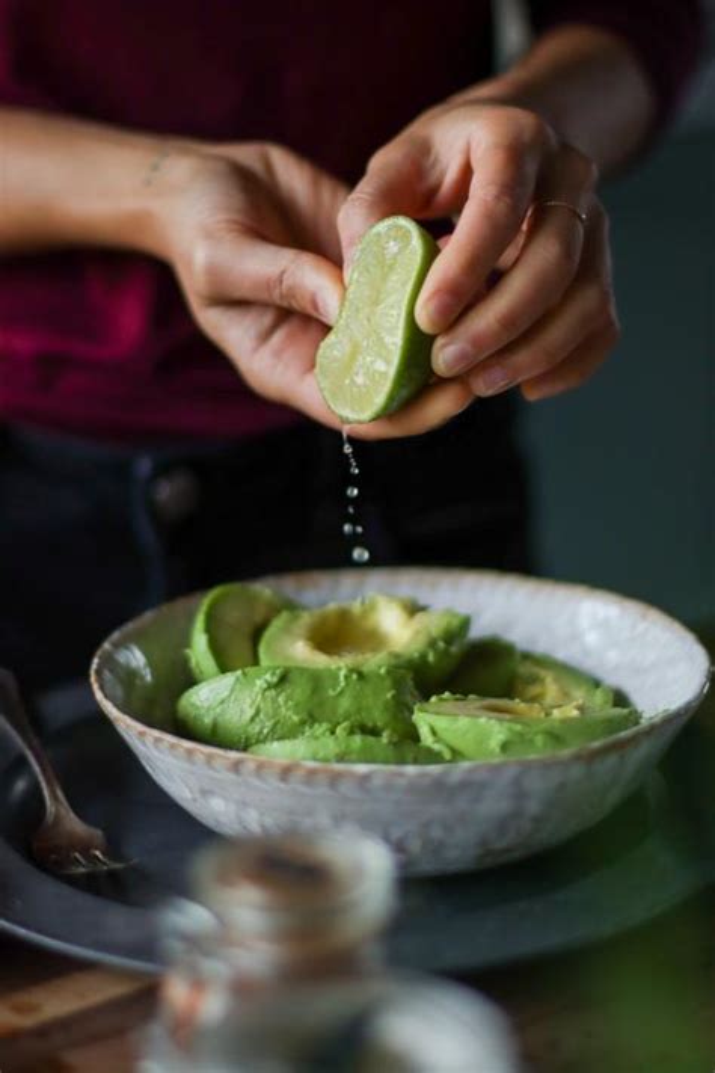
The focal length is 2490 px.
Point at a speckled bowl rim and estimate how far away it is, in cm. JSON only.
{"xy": [397, 770], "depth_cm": 69.0}
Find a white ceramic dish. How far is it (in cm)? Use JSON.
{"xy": [421, 794], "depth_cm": 69.3}
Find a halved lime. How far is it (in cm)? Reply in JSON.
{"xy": [379, 326], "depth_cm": 79.7}
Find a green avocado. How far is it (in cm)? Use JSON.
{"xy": [297, 704], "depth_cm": 74.6}
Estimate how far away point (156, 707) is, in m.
0.815
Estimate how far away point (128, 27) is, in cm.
102.0
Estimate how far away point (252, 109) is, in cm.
105.7
